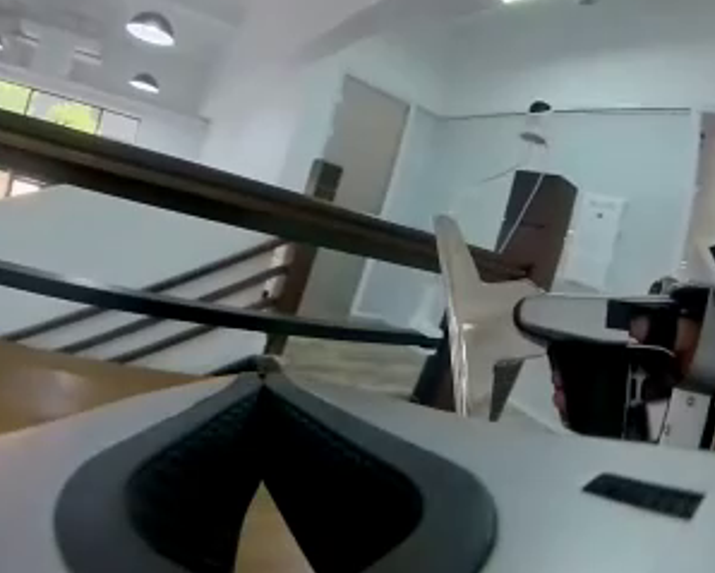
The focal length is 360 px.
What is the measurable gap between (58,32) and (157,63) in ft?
5.983

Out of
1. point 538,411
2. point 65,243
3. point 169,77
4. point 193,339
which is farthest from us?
point 169,77

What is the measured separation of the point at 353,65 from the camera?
10.216 ft

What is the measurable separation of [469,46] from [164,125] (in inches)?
198.81

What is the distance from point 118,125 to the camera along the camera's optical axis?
488.1 centimetres

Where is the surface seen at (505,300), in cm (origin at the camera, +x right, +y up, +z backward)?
(11.2, -1.3, -28.3)

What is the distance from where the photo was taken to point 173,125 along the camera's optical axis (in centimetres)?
538.2

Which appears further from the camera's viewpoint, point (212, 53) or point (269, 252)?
point (212, 53)

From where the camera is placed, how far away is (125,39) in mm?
4261

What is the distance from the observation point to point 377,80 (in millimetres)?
3303

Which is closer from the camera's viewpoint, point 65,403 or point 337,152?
point 65,403

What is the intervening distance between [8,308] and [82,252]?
22.03 inches

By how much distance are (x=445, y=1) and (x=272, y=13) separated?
2525 millimetres

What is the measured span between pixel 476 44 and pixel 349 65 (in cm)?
151.3

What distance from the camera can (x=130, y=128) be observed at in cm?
500.2

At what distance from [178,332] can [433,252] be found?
1.769m

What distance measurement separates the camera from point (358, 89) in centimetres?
326.3

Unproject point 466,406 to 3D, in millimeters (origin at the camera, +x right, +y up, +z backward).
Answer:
(78, -85, -266)

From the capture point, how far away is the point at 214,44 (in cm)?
467.7

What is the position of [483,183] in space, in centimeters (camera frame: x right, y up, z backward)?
(125.1, 95.0, -346.9)

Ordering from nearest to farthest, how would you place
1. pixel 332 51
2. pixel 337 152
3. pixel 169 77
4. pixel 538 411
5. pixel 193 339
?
pixel 193 339
pixel 332 51
pixel 538 411
pixel 337 152
pixel 169 77

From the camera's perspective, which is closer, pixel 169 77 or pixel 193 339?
pixel 193 339

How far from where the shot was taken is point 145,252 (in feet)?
5.809
